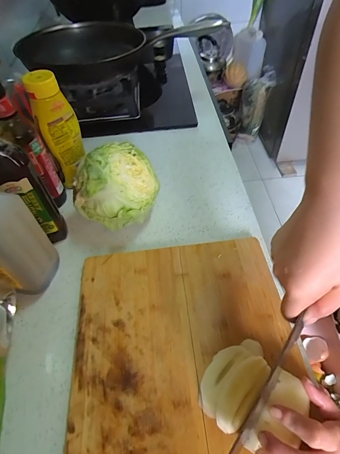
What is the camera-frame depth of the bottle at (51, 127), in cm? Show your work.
Opposite edges: (25, 73), (72, 187)
Physical size across the view: about 23.7 cm
Size in the image = sqrt((72 - 25)^2 + (187 - 73)^2) = 123 px
Focal length: about 280 px
Distance = focal length * physical size / size in the image = 280 * 23.7 / 123 = 54.0 cm
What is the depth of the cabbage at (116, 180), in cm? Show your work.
Opposite edges: (116, 142), (116, 229)
Physical size across the view: about 15.8 cm
Size in the image = 229 - 142 = 87 px
Distance = focal length * physical size / size in the image = 280 * 15.8 / 87 = 50.9 cm
